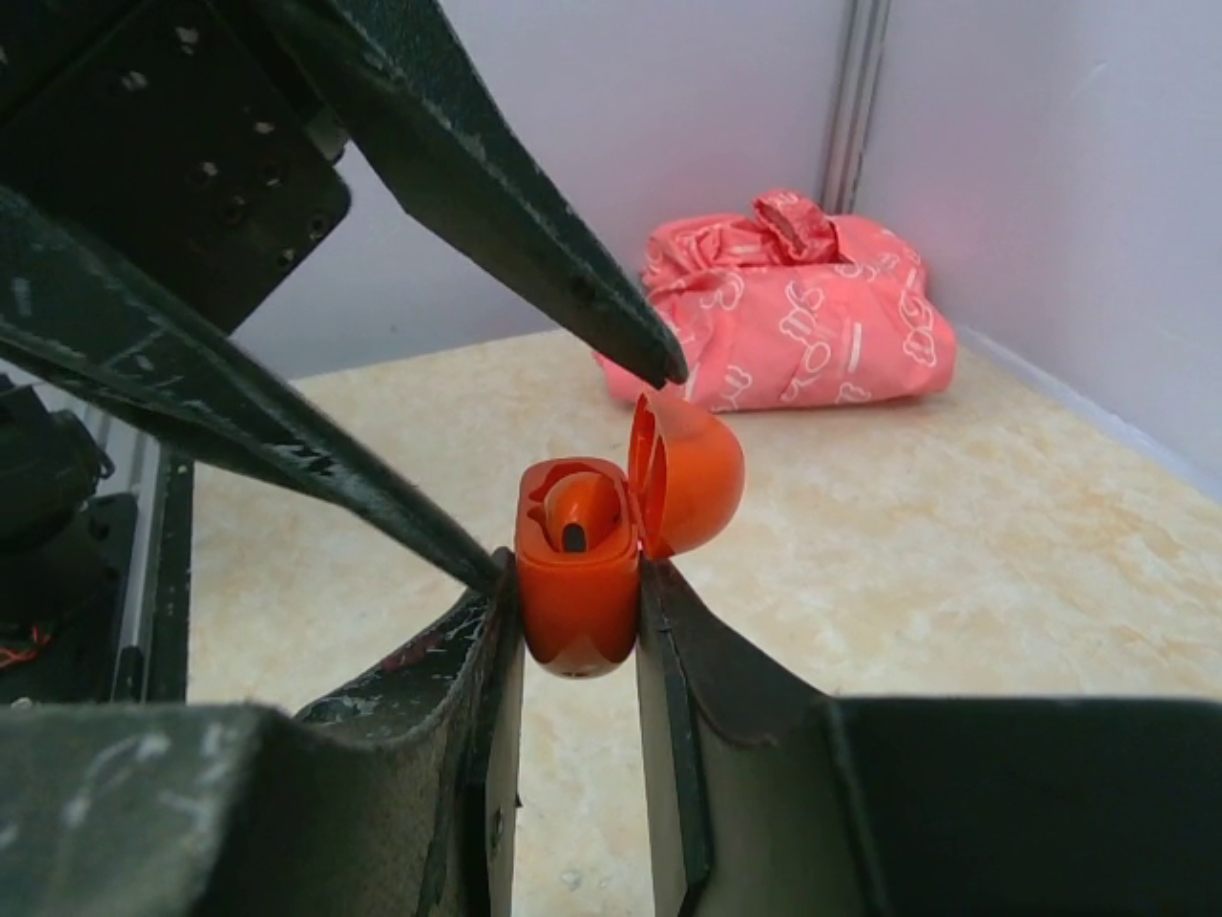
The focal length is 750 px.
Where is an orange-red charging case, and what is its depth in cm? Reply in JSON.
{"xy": [587, 520], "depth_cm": 12.3}
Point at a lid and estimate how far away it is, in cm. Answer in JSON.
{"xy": [684, 457], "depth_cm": 11.6}
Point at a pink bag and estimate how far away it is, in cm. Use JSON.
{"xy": [795, 306], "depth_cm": 61.9}
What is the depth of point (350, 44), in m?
0.093
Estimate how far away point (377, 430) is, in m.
0.622
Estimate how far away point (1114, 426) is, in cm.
62.5
